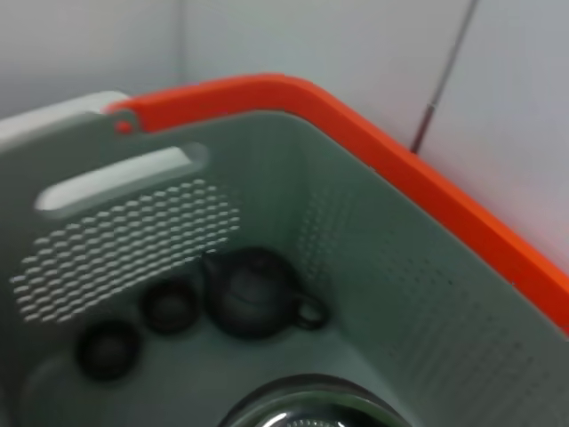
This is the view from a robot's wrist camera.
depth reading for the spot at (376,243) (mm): 369
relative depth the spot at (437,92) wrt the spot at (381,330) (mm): -78
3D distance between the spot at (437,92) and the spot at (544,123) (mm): 68
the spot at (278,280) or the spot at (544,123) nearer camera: spot at (544,123)
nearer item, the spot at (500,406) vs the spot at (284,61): spot at (500,406)
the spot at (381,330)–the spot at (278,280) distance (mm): 87
